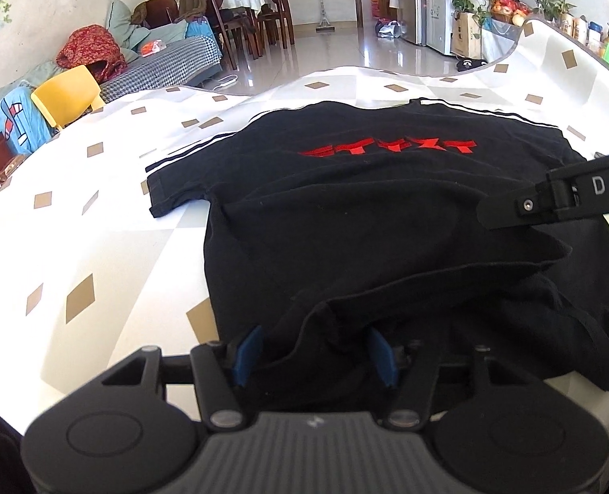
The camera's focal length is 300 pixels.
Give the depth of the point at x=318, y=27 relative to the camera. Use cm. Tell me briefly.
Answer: The estimated depth of the point at x=318, y=27 from the camera is 359.1 centimeters.
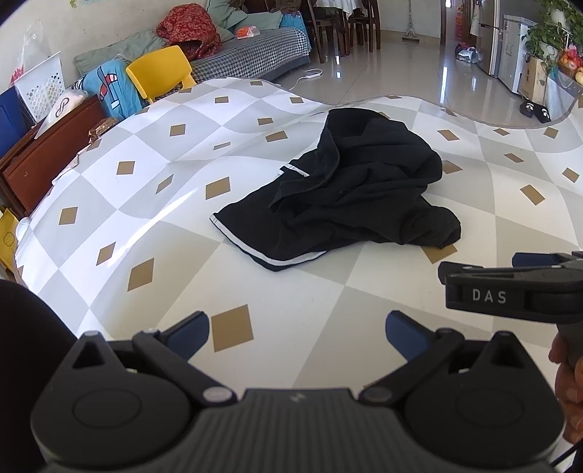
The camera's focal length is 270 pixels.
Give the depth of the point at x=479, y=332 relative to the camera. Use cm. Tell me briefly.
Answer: The estimated depth of the point at x=479, y=332 from the camera is 22.7 centimeters.
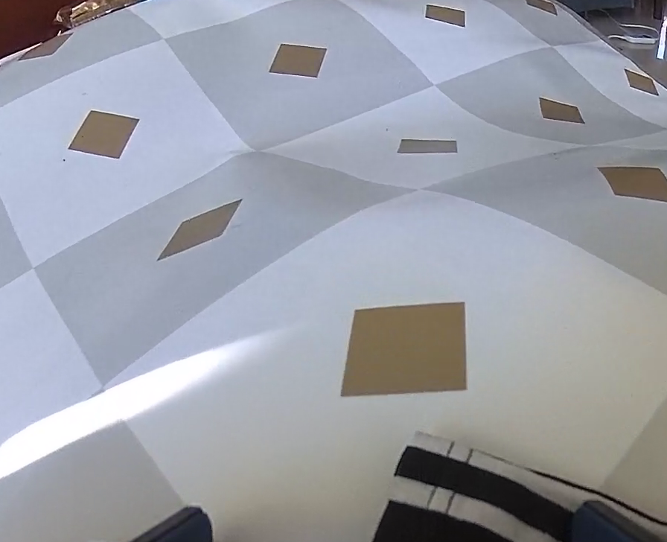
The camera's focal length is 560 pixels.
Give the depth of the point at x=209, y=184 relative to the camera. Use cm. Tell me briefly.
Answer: The estimated depth of the point at x=209, y=184 from the camera is 38.2 centimeters.
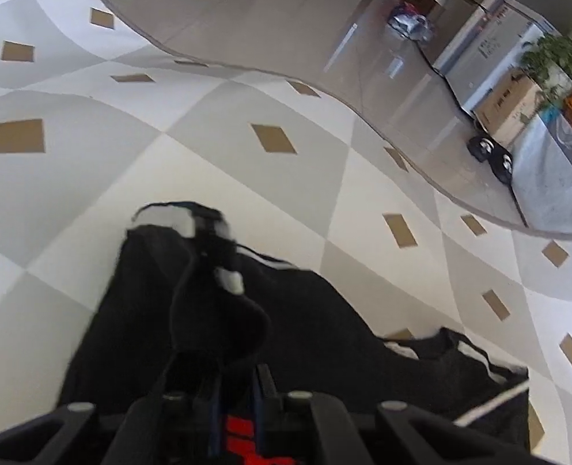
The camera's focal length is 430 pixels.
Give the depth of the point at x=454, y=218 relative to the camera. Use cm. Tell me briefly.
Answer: The estimated depth of the point at x=454, y=218 from the camera is 64.0 centimeters.
